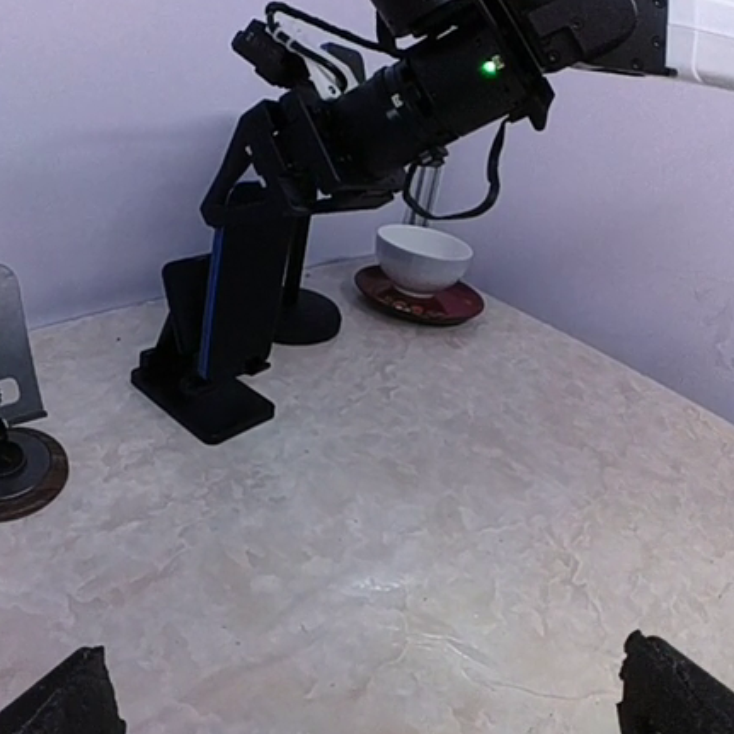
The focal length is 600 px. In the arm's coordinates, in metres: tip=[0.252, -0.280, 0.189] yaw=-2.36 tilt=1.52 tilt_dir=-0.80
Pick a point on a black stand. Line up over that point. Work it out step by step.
Black stand: pixel (205, 399)
Spot straight below the gripper: below the image
Gap right in the image ≈ -0.096 m
Gap up in the image ≈ 0.343 m
Image right, in the arm's axes = (cos(yaw), sin(yaw)) = (cos(-2.36), sin(-2.36)) = (-0.710, -0.704)
Image up, in the arm's axes = (-sin(yaw), cos(yaw)) = (0.704, -0.710)
Move = gap right × image right + gap up × image up = -0.096 × (-0.710, -0.704) + 0.343 × (0.704, -0.710) = (0.310, -0.176) m
Goal = tip + move = (0.252, -0.280) + (0.310, -0.176) = (0.562, -0.456) m
Distance to move = √(0.310² + (-0.176)²) = 0.356 m
Already lined up (within 0.02 m)? 0.356 ≥ 0.02, so no
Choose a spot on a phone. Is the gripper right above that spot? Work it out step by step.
Phone: pixel (249, 283)
Spot straight below the gripper: below the image
Gap right in the image ≈ -0.066 m
Gap up in the image ≈ 0.328 m
Image right, in the arm's axes = (cos(yaw), sin(yaw)) = (cos(-2.36), sin(-2.36)) = (-0.710, -0.704)
Image up, in the arm's axes = (-sin(yaw), cos(yaw)) = (0.704, -0.710)
Move = gap right × image right + gap up × image up = -0.066 × (-0.710, -0.704) + 0.328 × (0.704, -0.710) = (0.278, -0.186) m
Goal = tip + move = (0.252, -0.280) + (0.278, -0.186) = (0.530, -0.466) m
Distance to move = √(0.278² + (-0.186)²) = 0.334 m
Lined up (within 0.02 m)? 0.334 ≥ 0.02, so no
